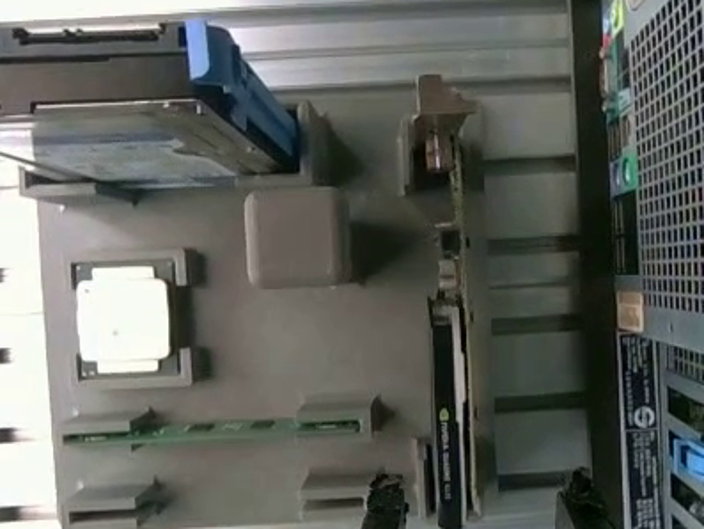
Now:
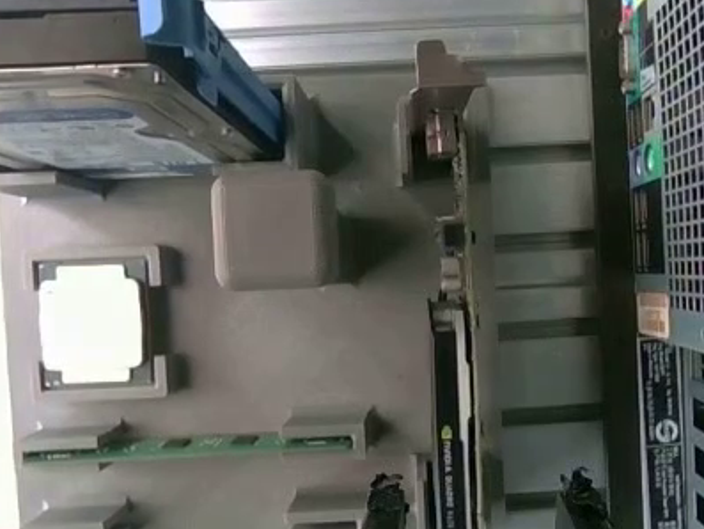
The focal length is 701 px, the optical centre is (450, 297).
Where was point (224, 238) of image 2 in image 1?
[255, 245]
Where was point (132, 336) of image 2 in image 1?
[160, 330]
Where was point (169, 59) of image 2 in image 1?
[211, 95]
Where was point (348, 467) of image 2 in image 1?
[356, 449]
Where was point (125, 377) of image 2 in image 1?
[153, 367]
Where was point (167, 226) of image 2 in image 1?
[192, 231]
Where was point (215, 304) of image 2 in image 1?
[235, 301]
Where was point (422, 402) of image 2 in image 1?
[422, 390]
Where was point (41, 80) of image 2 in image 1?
[102, 112]
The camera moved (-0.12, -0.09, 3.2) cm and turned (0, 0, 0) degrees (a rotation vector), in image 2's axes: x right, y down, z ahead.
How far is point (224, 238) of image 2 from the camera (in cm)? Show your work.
Match in image 1: (255, 245)
Lens distortion: small
Without the rotation = (255, 245) rotated by (0, 0, 0) degrees = (255, 245)
Parallax in x = 255 − 224 = 31 px
Pixels from centre = 255 − 450 = -195 px
Depth = (focal length × move right − pixels from centre × move ahead) ÷ parallax = (701 × (-0.12) − (-195) × 3.2) ÷ 31 = (-84.12 − (-624)) ÷ 31 = 539.88 ÷ 31 = 17.4 cm
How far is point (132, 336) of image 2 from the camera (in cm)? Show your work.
Match in image 1: (160, 330)
Lens distortion: small
Without the rotation = (160, 330) rotated by (0, 0, 0) degrees = (160, 330)
Parallax in x = 160 − 132 = 28 px
Pixels from centre = 160 − 450 = -290 px
Depth = (focal length × move right − pixels from centre × move ahead) ÷ parallax = (701 × (-0.12) − (-290) × 3.2) ÷ 28 = (-84.12 − (-928)) ÷ 28 = 843.88 ÷ 28 = 30.1 cm
